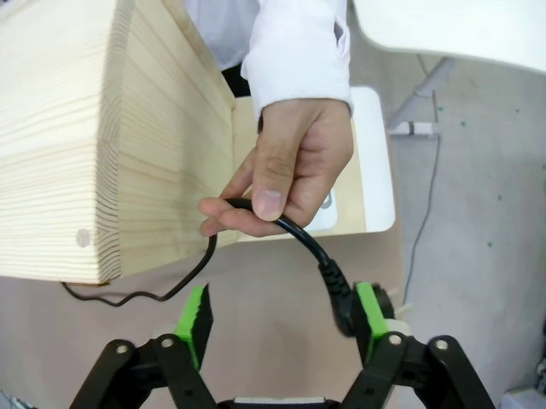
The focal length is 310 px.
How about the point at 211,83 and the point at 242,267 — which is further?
the point at 242,267

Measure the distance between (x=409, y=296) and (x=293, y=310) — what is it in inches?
42.51

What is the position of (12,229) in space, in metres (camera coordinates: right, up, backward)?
(-0.137, -0.010, -0.120)

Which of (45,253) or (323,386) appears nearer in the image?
(45,253)

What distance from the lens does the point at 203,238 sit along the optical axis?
0.265 m

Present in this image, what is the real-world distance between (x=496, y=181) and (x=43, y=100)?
171.8 cm

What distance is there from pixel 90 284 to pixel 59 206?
0.125 ft

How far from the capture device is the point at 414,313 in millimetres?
1295

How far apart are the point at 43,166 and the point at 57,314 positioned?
529mm

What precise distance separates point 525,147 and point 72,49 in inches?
75.07

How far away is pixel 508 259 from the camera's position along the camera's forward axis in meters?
1.259

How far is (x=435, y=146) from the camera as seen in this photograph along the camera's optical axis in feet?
4.342

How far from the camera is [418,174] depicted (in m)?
1.327

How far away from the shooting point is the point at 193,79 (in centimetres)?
24.9

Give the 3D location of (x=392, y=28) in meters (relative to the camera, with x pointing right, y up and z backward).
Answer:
(0.213, 0.329, -0.460)

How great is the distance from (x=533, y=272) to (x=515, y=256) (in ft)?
0.604

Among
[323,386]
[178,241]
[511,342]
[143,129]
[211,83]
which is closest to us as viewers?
[143,129]

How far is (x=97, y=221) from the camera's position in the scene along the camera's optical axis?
116 mm

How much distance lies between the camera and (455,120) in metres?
1.318

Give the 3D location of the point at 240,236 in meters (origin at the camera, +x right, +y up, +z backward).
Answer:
(-0.044, -0.034, -0.403)

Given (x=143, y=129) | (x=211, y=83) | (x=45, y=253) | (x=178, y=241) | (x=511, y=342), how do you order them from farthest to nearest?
(x=511, y=342) → (x=211, y=83) → (x=178, y=241) → (x=143, y=129) → (x=45, y=253)

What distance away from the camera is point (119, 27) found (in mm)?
126

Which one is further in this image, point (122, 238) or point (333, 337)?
point (333, 337)
